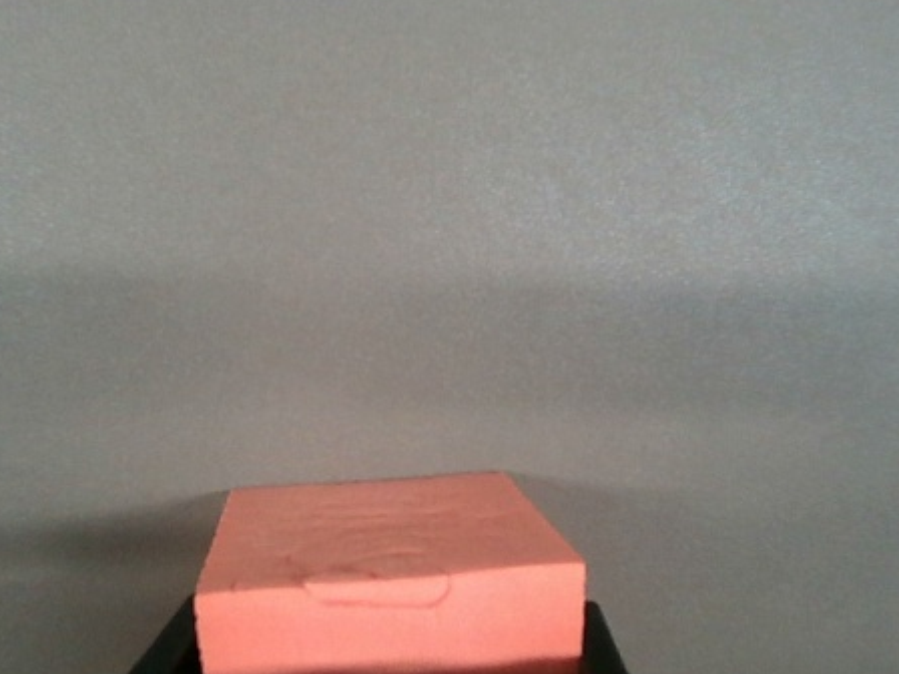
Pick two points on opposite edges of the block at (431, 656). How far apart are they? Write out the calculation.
Real size ~ 6.0 cm
Opposite edges: (203, 656), (578, 656)
Size in the image = 578 - 203 = 375 px
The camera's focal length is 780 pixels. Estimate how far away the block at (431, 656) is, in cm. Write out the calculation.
Depth = focal length * real size / size in the image = 780 * 6.0 / 375 = 12.5 cm
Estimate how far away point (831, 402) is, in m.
0.186
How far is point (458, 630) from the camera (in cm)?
12.4
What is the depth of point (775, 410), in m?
0.184
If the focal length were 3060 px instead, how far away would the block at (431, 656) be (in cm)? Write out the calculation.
Depth = focal length * real size / size in the image = 3060 * 6.0 / 375 = 49.0 cm
